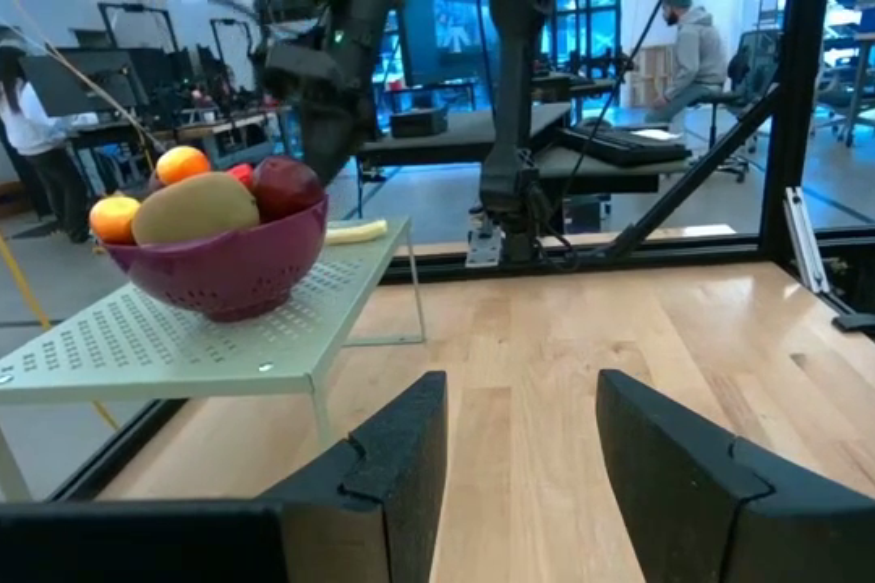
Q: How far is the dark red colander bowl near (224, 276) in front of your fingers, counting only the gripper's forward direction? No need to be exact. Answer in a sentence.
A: Measured along the approach axis, the fingertips are short of the dark red colander bowl near (224, 276) by 20 centimetres.
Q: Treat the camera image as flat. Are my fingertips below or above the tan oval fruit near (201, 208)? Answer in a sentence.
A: In the camera image, the fingertips are below the tan oval fruit near (201, 208).
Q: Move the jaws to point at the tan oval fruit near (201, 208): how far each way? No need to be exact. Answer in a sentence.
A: For a straight-on approach to the tan oval fruit near (201, 208), shift the end effector 17 centimetres to the left and 0 centimetres up.
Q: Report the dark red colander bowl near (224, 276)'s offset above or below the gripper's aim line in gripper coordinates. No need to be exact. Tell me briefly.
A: Move 4 centimetres down.
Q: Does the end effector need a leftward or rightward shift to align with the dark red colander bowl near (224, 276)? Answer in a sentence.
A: In this image, the dark red colander bowl near (224, 276) sits on the gripper's left.
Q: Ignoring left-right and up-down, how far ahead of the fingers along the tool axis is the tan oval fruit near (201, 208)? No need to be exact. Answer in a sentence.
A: Depth-wise, along the approach, the tan oval fruit near (201, 208) lies in front of the fingers by 21 centimetres.
